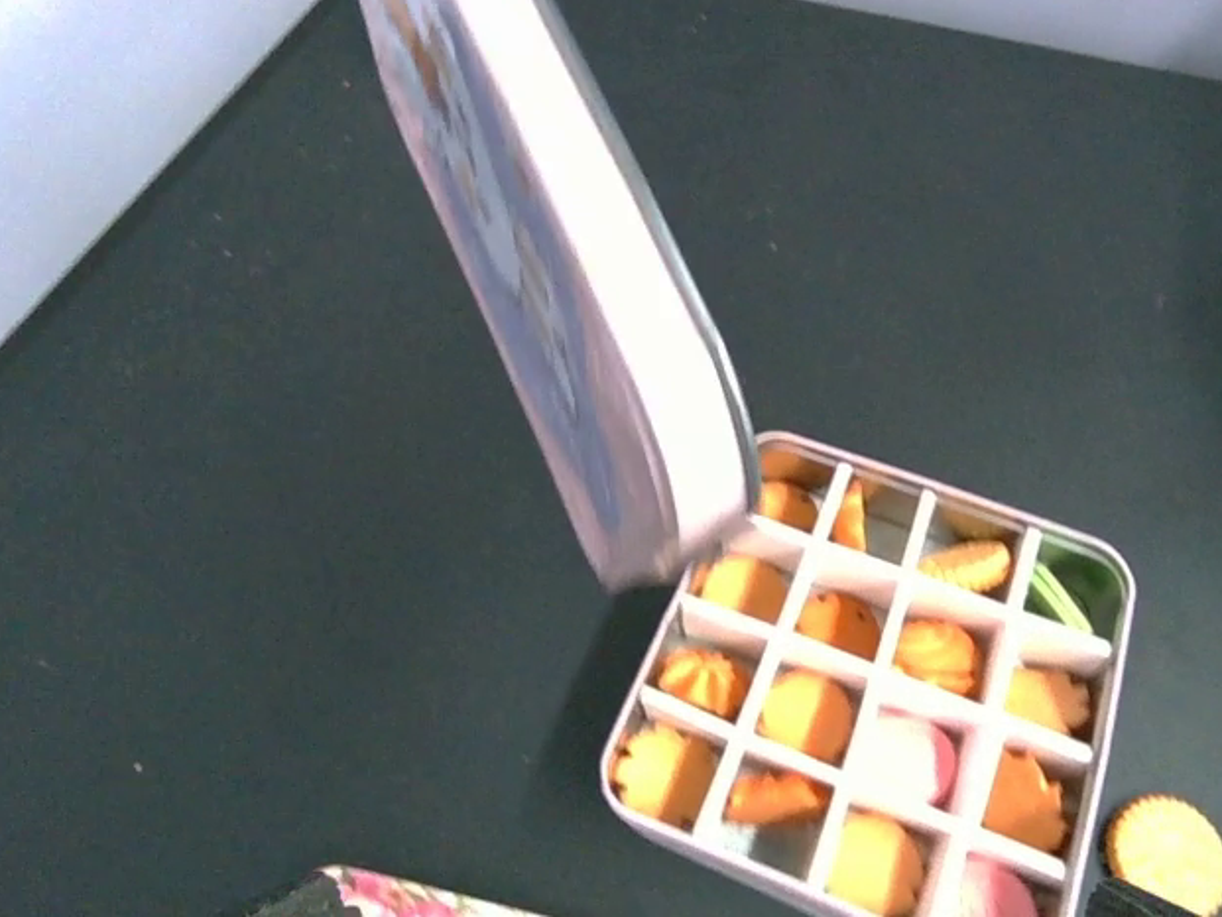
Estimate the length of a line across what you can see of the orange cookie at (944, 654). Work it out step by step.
Actual size ≈ 3.7 cm
Endpoints: (899, 638), (980, 668)
Apparent size = √((980 − 899)² + (668 − 638)²) = 86 px
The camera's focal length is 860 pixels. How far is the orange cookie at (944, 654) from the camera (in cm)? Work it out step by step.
Distance = focal length × actual size / apparent size = 860 × 3.7 / 86 = 37.0 cm
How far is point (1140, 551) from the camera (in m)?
0.433
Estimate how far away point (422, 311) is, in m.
0.514
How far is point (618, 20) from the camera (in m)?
0.649
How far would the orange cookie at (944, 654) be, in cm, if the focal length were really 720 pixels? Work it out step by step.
Distance = focal length × actual size / apparent size = 720 × 3.7 / 86 = 31.0 cm
